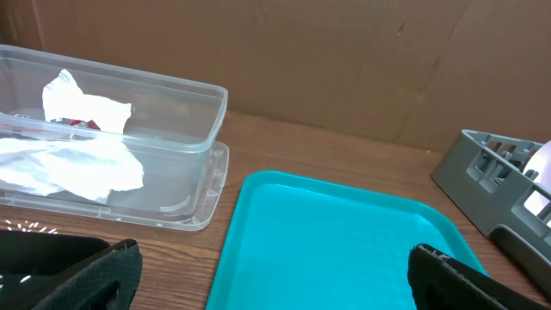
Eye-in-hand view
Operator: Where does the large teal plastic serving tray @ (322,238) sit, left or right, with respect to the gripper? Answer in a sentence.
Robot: Measured against the claw, the large teal plastic serving tray @ (322,238) lies right.
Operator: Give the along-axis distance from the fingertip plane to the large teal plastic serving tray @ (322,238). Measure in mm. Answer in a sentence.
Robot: Along the tool axis, the large teal plastic serving tray @ (322,238) sits beyond the tool tip by 189 mm.
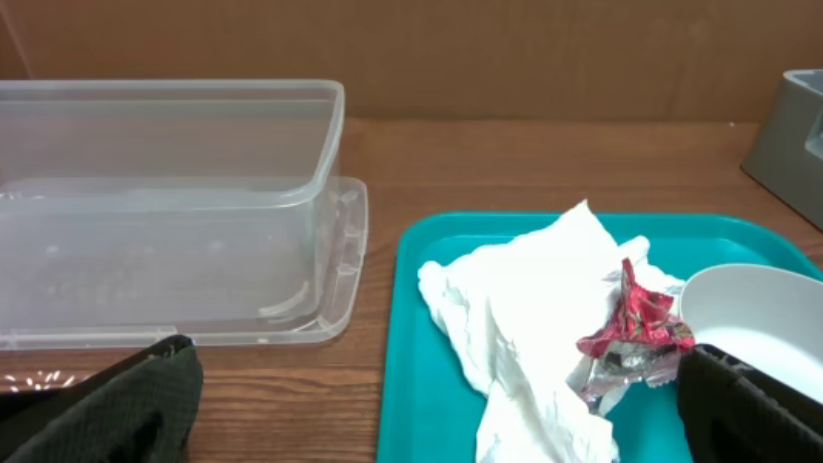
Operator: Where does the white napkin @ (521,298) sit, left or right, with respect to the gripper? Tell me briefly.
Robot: Measured against the claw, the white napkin @ (521,298) lies right.
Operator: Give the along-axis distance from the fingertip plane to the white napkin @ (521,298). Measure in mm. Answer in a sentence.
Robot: Along the tool axis, the white napkin @ (521,298) sits beyond the tool tip by 180 mm.
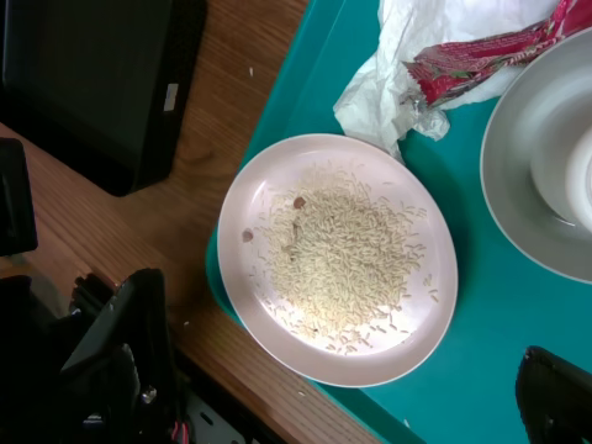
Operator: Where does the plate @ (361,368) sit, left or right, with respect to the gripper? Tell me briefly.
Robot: Measured against the claw, the plate @ (361,368) lies right.
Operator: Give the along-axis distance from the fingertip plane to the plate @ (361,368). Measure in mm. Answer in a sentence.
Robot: Along the tool axis, the plate @ (361,368) sits beyond the tool tip by 156 mm.
